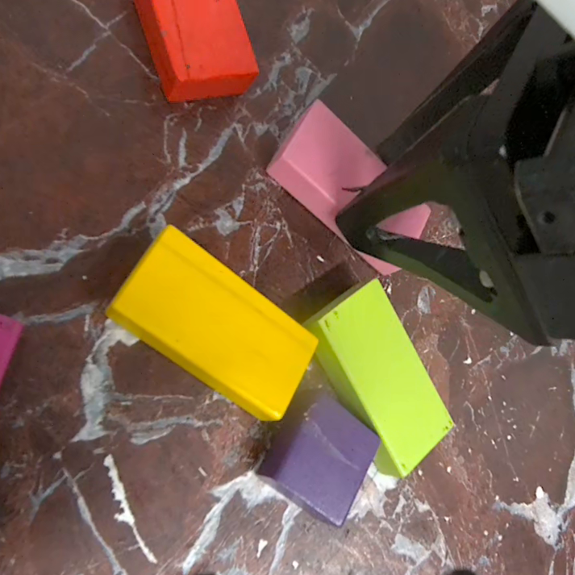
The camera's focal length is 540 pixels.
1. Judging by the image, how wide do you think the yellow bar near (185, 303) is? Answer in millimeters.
Looks like 31mm.
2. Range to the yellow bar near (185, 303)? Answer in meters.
0.158m or so.
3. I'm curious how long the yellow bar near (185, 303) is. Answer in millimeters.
Looks like 59mm.
